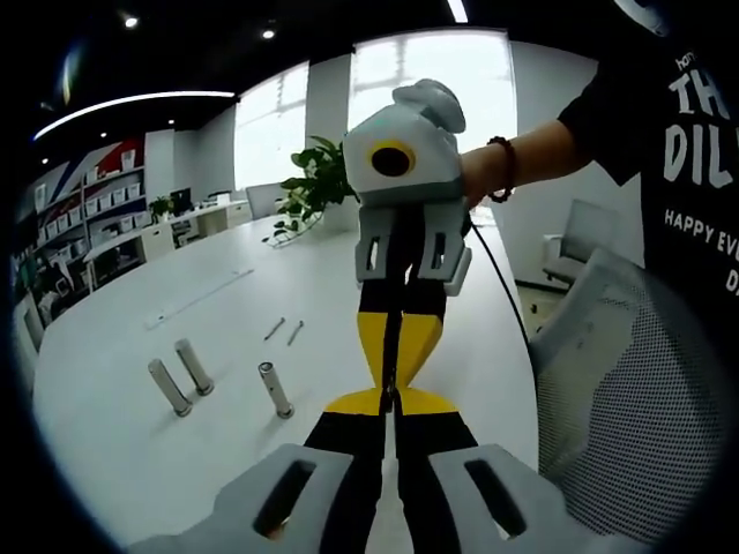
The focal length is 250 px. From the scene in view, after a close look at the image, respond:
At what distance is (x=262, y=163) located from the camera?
3182 mm

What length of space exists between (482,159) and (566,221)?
2.379 metres

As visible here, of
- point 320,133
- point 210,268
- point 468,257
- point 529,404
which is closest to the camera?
point 468,257

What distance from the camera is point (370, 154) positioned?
12.9cm

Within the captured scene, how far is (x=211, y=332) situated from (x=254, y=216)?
1.404 metres

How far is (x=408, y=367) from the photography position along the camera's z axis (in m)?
0.130

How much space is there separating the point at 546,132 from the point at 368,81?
2.801m

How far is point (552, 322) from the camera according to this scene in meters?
0.271

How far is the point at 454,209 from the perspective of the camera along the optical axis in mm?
155

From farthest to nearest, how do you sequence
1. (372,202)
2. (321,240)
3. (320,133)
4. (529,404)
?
(320,133) → (321,240) → (529,404) → (372,202)

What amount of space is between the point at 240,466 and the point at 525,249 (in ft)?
8.392

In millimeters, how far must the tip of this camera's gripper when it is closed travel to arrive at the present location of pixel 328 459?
66

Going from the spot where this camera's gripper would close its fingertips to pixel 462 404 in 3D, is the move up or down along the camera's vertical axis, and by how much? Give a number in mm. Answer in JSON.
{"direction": "down", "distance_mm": 63}

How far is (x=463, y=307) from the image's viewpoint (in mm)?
382

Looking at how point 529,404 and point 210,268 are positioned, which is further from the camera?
point 210,268

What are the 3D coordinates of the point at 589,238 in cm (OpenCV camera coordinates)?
(171.4, -35.9, 149.1)

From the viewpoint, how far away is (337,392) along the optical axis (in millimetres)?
226

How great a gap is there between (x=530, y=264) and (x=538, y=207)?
1.939 feet

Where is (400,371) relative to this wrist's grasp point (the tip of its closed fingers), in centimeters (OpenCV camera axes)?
(0.5, -0.8, 1.5)

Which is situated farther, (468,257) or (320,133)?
(320,133)

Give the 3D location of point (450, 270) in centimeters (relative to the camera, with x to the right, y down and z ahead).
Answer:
(3.9, -0.6, 14.1)

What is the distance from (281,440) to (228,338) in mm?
189

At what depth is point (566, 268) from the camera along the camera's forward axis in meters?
1.384

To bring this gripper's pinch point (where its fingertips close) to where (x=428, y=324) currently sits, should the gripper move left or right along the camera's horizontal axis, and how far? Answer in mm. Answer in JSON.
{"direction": "right", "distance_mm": 21}

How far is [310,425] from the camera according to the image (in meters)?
0.187

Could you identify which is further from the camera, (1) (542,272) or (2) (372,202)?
(1) (542,272)

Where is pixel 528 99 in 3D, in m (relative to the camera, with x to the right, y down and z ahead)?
(1.379, -1.742, 1.552)
